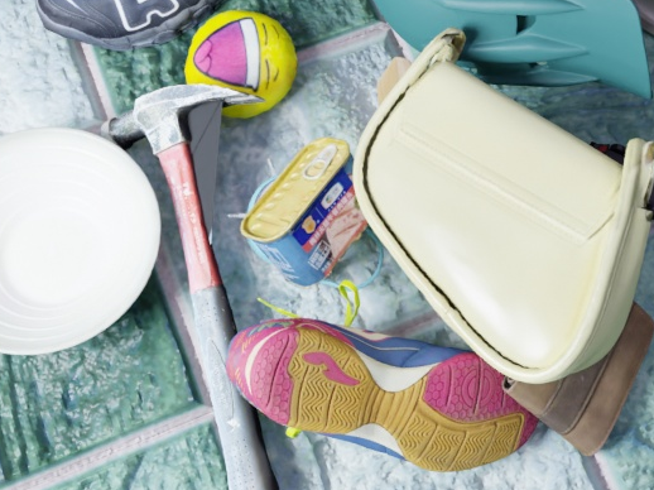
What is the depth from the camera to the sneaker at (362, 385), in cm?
83.9
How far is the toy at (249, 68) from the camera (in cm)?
96.0
